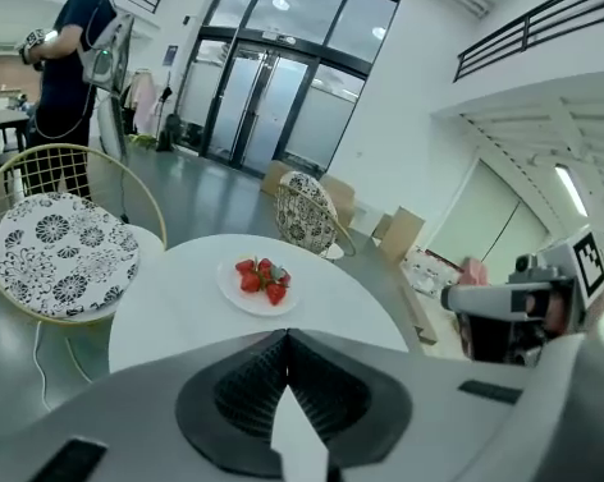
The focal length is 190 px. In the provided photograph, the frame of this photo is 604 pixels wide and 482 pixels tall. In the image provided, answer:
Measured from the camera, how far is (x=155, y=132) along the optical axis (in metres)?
2.814

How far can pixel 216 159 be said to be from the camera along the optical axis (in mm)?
3601

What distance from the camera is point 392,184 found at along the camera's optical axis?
317.9cm

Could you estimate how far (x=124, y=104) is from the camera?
92.90 inches

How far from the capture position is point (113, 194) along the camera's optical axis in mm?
1519

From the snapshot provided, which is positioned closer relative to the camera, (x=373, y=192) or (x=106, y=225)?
(x=106, y=225)

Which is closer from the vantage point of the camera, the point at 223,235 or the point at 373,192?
the point at 223,235

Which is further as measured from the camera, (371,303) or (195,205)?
(195,205)

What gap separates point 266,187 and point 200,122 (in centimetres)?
218.9

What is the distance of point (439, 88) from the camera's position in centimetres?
239.0

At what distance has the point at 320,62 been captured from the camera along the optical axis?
2680 millimetres

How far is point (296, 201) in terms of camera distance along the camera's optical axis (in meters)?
0.836

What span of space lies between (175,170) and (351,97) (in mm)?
3212

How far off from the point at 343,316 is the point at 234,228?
1.856 m

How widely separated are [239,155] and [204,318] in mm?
3923

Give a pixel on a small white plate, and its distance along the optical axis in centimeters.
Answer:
(236, 292), 28.8 centimeters

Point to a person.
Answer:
(74, 38)

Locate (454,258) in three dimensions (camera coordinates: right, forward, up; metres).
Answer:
(3.290, 3.636, -0.394)

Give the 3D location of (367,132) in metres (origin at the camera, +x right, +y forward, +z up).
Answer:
(1.122, 2.909, 1.794)
